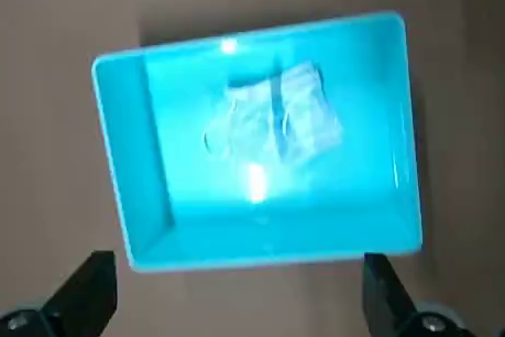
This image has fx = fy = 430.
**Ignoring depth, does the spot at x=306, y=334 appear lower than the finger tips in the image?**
yes

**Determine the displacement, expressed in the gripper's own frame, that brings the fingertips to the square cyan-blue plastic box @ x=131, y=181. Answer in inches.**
5.9 left; 2.3 down; 12.8 forward

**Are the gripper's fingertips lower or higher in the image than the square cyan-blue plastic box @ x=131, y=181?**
lower

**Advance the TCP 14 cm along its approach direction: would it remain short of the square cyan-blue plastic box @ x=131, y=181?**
yes

